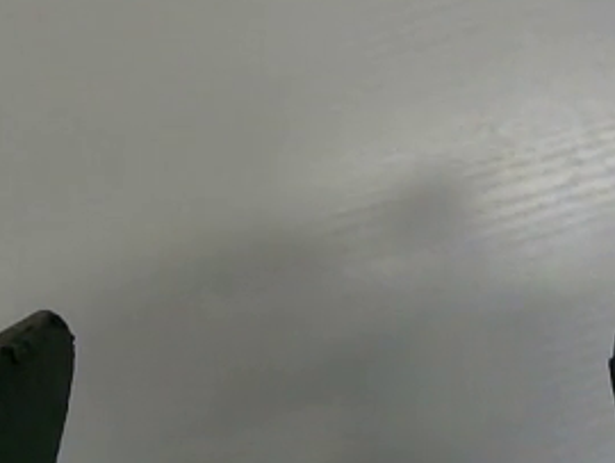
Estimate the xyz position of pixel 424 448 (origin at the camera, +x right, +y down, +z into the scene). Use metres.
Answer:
(0.037, 0.068, 0.286)

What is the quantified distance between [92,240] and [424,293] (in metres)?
0.110

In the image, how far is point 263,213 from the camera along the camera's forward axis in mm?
292

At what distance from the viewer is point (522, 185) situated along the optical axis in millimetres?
281

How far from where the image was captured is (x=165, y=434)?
29.7 centimetres

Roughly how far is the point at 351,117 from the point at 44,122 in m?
0.103

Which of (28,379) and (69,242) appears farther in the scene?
(69,242)

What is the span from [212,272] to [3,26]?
11.0 cm

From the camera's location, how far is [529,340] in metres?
0.281

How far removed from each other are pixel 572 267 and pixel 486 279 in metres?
0.027

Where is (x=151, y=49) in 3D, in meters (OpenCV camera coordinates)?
(-0.051, -0.060, 0.297)

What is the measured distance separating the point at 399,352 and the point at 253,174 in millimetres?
74

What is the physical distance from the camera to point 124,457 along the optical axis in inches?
11.75

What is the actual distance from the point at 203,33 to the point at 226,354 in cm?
10.5

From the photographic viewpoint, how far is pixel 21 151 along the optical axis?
0.303 meters

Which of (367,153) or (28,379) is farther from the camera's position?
(367,153)

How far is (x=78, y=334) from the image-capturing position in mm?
300

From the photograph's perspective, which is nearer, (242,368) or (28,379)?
(28,379)

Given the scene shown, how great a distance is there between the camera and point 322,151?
0.949ft

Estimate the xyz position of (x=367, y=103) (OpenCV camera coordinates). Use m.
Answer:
(0.020, -0.041, 0.287)

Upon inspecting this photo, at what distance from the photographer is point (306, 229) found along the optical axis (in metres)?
0.290
